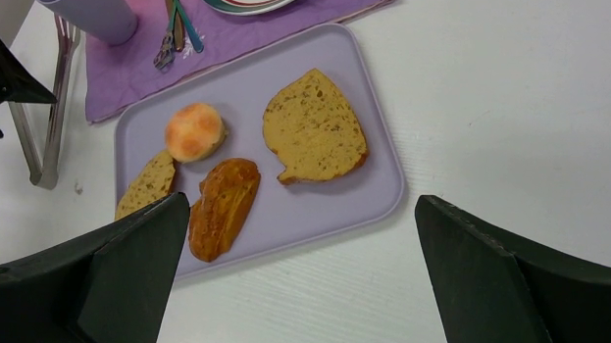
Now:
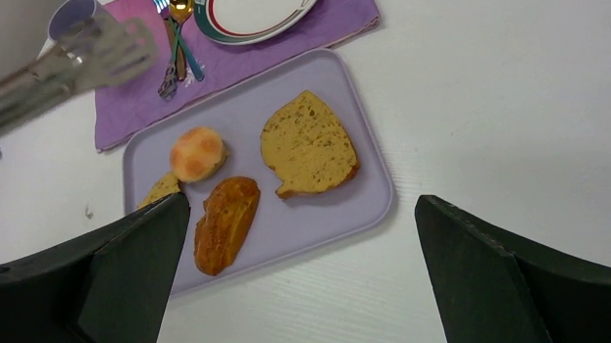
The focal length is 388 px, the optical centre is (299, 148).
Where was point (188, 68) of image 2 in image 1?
[187, 37]
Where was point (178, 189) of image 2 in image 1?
[172, 169]
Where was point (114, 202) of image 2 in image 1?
[105, 179]
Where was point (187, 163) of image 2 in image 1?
[184, 142]
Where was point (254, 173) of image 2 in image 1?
[255, 156]
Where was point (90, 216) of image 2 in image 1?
[80, 191]
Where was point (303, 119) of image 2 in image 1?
[310, 100]
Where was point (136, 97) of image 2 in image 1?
[130, 67]
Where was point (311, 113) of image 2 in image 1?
[318, 93]
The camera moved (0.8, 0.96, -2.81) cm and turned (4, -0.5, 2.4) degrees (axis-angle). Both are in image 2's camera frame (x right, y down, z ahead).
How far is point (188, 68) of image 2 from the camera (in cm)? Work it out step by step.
Same point in image 1: (187, 37)
Lens distortion: small
Corrected for the turn = (187, 37) rotated by (-4, 0.5, -2.4) degrees = (189, 71)
Parallax in y = 71 − 68 = 3 px, too small to triangulate
Estimated depth ≈ 52.2 cm
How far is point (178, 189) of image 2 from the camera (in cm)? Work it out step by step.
Same point in image 1: (172, 169)
Lens distortion: small
Corrected for the turn = (172, 169) rotated by (-4, 0.5, -2.4) degrees = (176, 201)
Parallax in y = 201 − 189 = 12 px
Pixels from centre = 201 − 148 = 53 px
Depth = (focal length × move down − pixels from centre × move ahead) ÷ parallax = (388 × 0.96 − 53 × (-2.81)) ÷ 12 = (372.48 − (-148.93)) ÷ 12 = 521.41 ÷ 12 = 43.5 cm
